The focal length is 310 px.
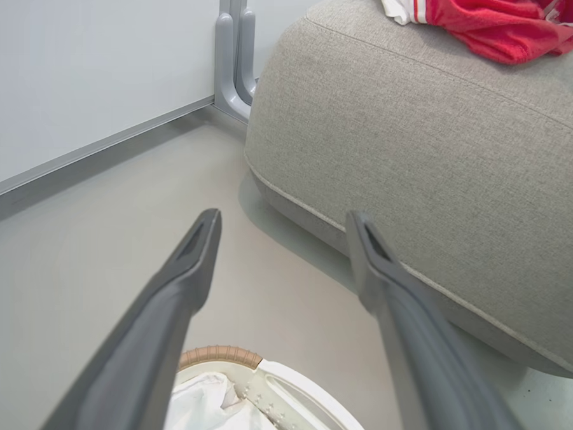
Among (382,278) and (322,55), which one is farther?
(322,55)

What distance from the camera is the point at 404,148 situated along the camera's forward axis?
316mm

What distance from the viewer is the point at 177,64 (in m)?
0.54

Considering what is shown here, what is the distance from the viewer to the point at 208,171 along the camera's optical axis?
611 millimetres

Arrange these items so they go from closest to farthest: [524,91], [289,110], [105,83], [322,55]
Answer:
[524,91], [322,55], [289,110], [105,83]

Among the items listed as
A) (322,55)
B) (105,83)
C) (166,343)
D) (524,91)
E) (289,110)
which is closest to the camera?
(166,343)

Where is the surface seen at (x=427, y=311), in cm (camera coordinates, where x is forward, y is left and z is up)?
(7.3, -3.3, -2.2)

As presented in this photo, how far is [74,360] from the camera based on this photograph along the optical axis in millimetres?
349

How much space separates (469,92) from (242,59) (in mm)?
519

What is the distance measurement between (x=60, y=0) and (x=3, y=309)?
0.39 m

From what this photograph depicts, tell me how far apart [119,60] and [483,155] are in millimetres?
503

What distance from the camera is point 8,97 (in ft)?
1.16

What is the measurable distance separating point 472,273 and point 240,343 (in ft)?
0.95

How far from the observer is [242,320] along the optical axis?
426 mm

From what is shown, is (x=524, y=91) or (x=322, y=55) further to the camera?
(x=322, y=55)

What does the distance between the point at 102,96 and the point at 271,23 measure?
0.43 meters

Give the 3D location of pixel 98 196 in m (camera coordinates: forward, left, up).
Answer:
(0.512, 0.321, 0.032)

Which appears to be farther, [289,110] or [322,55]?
[289,110]

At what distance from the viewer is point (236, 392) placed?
27.1 cm

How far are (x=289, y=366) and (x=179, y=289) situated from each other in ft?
1.22

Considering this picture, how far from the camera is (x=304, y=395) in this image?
24.1 cm

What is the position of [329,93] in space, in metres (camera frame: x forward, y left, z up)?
(0.333, -0.047, 0.134)

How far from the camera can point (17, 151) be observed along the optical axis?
399 mm
